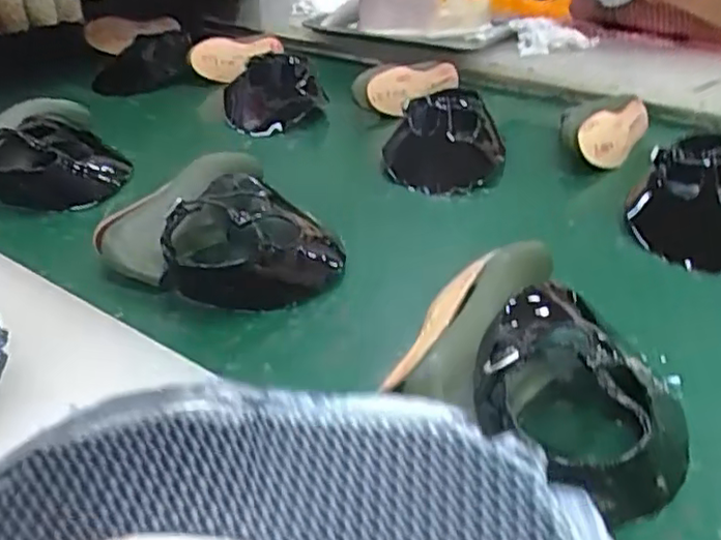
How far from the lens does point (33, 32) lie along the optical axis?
116.3 cm

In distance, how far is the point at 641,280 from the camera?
0.633 meters

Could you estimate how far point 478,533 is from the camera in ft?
0.703

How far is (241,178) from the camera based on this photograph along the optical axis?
27.59 inches

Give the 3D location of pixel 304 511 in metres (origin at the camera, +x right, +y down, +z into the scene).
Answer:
(-0.019, 0.079, 0.223)

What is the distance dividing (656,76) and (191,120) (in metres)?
0.725

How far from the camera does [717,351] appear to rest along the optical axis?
0.576m

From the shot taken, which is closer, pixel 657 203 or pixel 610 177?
pixel 657 203

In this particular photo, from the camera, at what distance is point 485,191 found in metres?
0.812

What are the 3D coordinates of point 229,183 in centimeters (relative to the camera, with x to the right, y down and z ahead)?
(-13.3, -8.8, 68.9)

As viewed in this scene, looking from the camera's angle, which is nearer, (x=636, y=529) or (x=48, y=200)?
(x=636, y=529)

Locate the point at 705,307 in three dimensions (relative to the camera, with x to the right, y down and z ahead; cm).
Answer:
(31.6, 3.5, 62.0)

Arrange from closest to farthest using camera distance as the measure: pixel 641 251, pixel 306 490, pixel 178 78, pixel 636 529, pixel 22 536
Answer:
pixel 22 536
pixel 306 490
pixel 636 529
pixel 641 251
pixel 178 78

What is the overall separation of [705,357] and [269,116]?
696 millimetres

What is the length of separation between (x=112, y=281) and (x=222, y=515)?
49.2 centimetres

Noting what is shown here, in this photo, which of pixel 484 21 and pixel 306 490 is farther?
pixel 484 21

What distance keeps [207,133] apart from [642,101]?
64.0 cm

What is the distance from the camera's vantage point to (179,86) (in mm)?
1212

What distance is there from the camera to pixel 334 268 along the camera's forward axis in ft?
2.219

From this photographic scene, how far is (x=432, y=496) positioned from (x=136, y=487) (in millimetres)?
94

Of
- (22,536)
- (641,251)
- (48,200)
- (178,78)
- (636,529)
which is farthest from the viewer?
(178,78)

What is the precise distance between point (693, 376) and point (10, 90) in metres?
1.087

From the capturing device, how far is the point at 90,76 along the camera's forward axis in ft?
4.028
